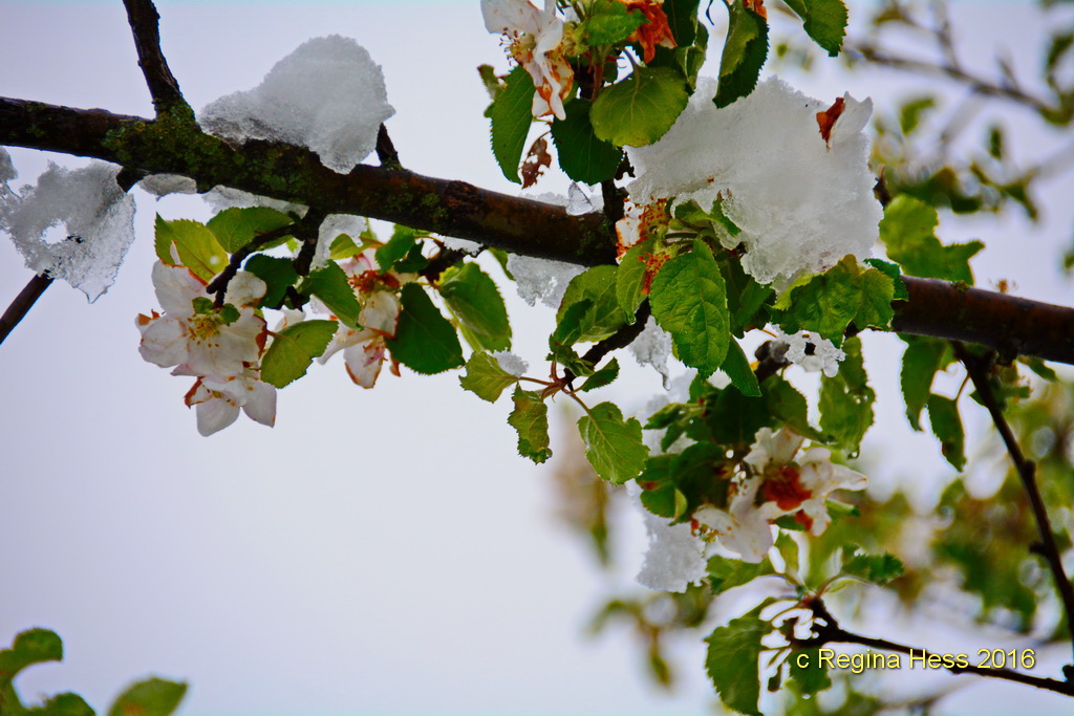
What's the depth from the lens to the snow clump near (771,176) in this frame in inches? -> Approximately 12.9 inches
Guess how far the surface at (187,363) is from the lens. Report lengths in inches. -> Approximately 14.0 inches
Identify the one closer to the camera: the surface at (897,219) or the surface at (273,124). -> The surface at (273,124)
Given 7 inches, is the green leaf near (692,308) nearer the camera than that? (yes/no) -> No
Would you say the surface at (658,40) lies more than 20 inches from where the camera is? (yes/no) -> No
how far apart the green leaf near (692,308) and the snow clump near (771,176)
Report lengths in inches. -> Approximately 2.1 inches
